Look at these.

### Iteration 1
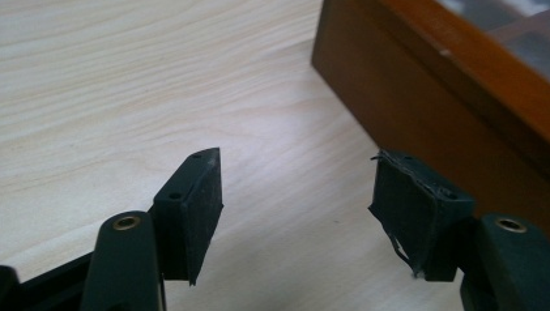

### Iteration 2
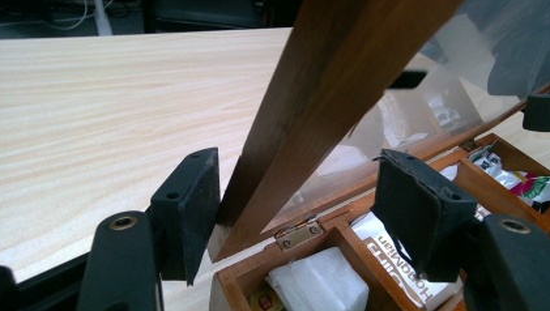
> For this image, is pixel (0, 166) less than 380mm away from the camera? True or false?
true
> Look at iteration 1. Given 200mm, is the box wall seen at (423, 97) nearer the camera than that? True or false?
true
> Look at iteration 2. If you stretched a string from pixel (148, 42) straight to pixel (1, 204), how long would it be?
236mm
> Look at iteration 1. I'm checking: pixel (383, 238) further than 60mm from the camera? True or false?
true
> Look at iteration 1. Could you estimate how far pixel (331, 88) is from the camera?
166mm
